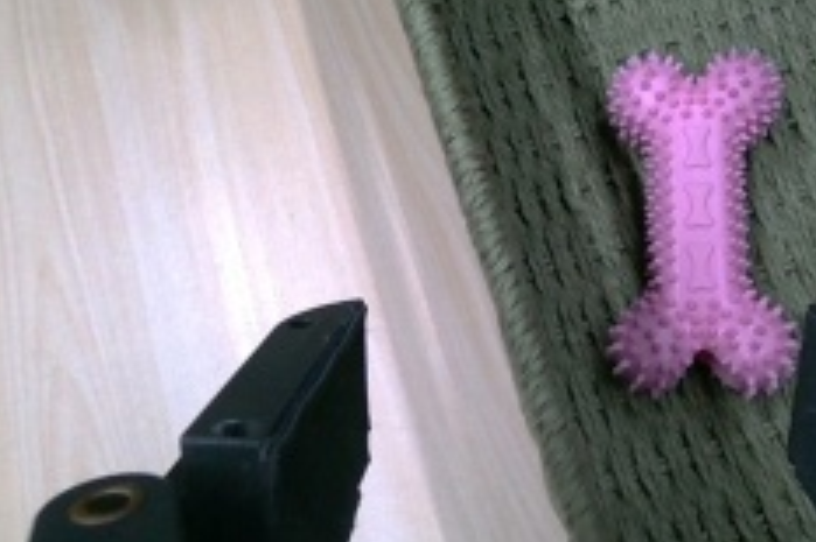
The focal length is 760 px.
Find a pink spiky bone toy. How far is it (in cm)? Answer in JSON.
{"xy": [702, 229], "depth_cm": 24.5}
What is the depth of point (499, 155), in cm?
28.7
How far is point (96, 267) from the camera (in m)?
0.297
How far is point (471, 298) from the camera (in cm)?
27.9
